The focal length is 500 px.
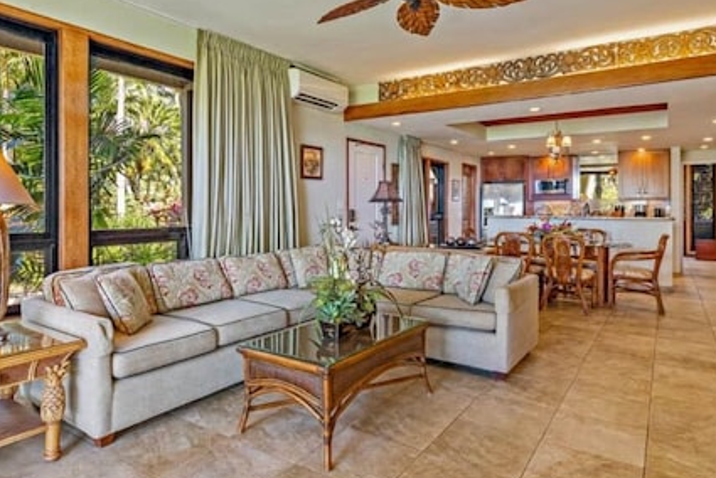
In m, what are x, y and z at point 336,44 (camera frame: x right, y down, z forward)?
(-0.22, -1.83, 4.82)

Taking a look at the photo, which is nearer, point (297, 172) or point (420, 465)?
point (420, 465)

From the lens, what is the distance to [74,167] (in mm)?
3415

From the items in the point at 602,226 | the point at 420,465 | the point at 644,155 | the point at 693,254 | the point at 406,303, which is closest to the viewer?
the point at 420,465

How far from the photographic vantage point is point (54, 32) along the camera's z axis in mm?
3380

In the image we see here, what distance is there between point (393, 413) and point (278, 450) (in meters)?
0.77

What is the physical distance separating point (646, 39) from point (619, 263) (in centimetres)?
335

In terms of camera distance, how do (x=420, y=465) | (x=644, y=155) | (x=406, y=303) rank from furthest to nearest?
(x=644, y=155)
(x=406, y=303)
(x=420, y=465)

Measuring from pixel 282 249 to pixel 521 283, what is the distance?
2.32m

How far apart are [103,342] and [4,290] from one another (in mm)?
541

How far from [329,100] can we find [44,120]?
309 centimetres

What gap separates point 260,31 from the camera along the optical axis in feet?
14.6

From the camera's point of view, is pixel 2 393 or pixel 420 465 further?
pixel 2 393

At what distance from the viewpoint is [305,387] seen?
244 centimetres

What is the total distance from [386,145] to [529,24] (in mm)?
3243

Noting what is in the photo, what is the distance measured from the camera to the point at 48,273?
335cm

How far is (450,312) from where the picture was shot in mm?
3750

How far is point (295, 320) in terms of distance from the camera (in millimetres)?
3754

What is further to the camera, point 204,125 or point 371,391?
point 204,125

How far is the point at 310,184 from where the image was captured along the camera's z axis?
5861 millimetres

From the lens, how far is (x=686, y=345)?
4.50 meters

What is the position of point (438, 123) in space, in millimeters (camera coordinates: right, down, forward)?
(1046, -1500, 6693)

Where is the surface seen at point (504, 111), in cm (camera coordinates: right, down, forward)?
(167, -145, 592)
